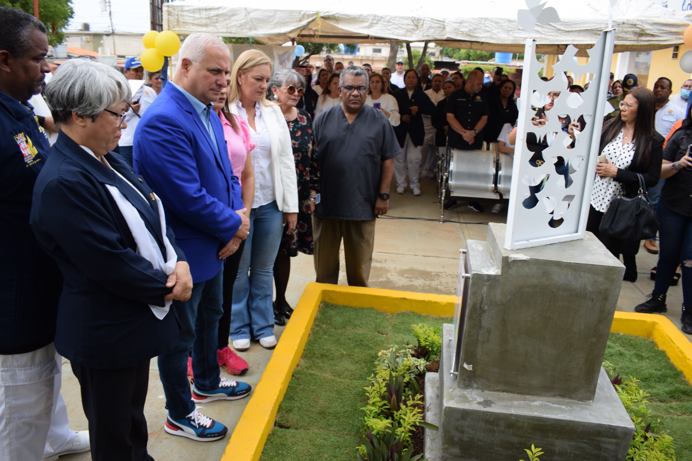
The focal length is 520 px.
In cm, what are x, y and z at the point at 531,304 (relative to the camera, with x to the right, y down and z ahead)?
(81, 33, 229)

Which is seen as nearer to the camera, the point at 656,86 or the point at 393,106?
the point at 656,86

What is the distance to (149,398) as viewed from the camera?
10.5 ft

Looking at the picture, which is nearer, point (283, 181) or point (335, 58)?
point (283, 181)

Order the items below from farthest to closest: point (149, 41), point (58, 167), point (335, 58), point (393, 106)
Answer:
point (335, 58)
point (393, 106)
point (149, 41)
point (58, 167)

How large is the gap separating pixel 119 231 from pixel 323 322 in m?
2.25

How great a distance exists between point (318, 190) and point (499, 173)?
410cm

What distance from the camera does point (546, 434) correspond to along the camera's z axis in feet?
7.62

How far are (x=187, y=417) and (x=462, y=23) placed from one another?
5.86 meters

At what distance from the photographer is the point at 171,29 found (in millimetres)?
6750

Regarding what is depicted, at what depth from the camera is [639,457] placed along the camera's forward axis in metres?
2.42

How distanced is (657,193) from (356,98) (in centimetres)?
387

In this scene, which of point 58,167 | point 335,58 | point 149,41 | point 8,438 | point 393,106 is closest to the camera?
point 58,167

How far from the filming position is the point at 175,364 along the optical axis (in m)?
2.58

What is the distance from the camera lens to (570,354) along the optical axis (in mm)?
2350

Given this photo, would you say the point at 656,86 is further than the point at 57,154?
Yes

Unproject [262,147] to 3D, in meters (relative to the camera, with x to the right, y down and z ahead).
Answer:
(-0.55, -0.54, 3.41)

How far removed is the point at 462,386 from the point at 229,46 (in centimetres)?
801

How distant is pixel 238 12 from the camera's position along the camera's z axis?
6.79 m

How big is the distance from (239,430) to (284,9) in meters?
5.71

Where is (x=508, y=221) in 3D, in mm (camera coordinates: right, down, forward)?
(725, -39, 2328)

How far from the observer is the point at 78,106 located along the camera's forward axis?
1.79m

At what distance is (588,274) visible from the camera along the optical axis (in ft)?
7.30
